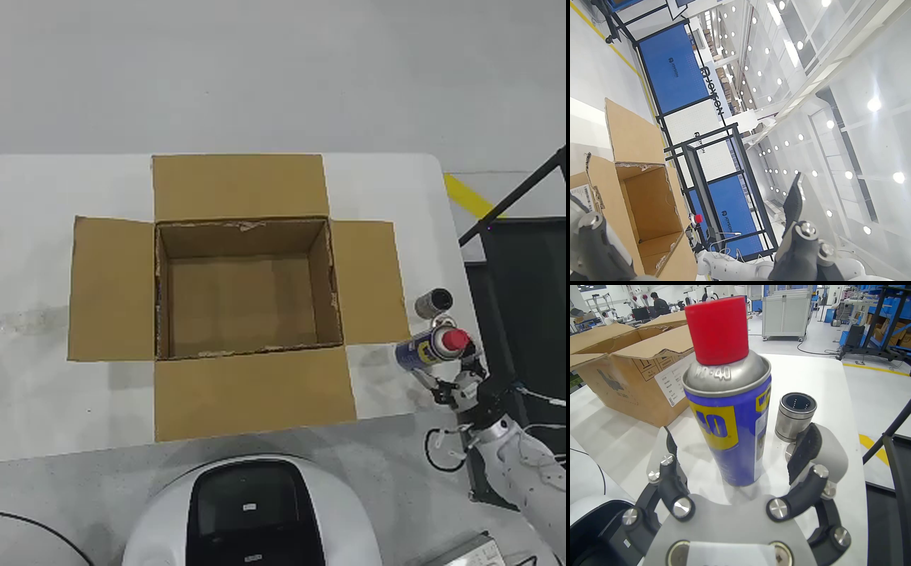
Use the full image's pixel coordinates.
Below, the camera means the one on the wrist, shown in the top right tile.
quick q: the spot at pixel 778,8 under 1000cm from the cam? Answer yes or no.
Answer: Yes
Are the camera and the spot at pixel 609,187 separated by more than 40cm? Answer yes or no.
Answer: No
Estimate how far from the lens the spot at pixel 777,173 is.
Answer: 642.8cm
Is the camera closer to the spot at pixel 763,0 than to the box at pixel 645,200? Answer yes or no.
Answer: No
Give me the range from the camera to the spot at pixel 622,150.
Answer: 33.1cm
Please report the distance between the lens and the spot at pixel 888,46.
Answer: 414.1cm
